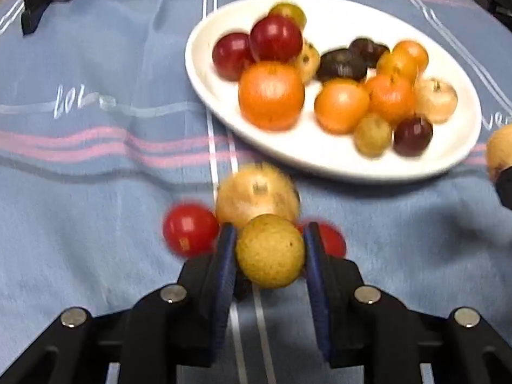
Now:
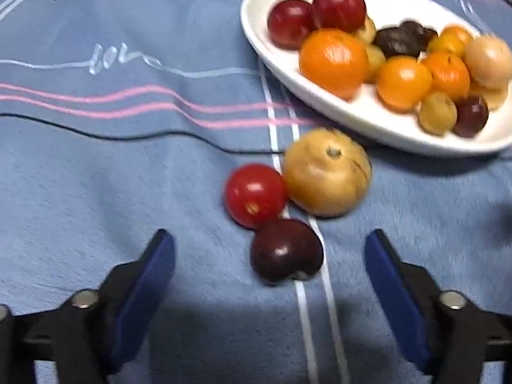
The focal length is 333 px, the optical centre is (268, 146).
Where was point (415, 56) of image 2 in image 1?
[357, 79]
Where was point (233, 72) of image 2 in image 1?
[180, 106]
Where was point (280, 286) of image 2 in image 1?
hidden
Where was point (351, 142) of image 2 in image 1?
[278, 176]
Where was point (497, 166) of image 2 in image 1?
[446, 184]
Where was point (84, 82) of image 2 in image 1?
[47, 125]
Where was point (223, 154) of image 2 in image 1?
[166, 191]
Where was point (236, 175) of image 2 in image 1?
[172, 213]
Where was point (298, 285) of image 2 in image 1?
[232, 306]
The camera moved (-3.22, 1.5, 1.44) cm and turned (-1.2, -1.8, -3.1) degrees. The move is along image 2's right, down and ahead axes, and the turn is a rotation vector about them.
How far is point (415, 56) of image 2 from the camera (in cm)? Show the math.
Same point in image 1: (357, 79)
Lens distortion: too large to triangulate
Depth ≈ 24.7 cm
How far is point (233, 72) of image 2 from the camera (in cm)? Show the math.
Same point in image 1: (180, 106)
Lens distortion: small
Without the rotation = (180, 106) rotated by (1.2, 1.8, 3.1) degrees = (193, 95)
Shift in x = 193 − 233 = -40 px
Pixels from centre = 193 − 268 = -75 px
Depth = (focal length × move right − pixels from centre × move ahead) ÷ shift = (333 × (-3.22) − (-75) × 1.44) ÷ (-40) = (-1072.26 − (-108)) ÷ (-40) = -964.26 ÷ (-40) = 24.1 cm
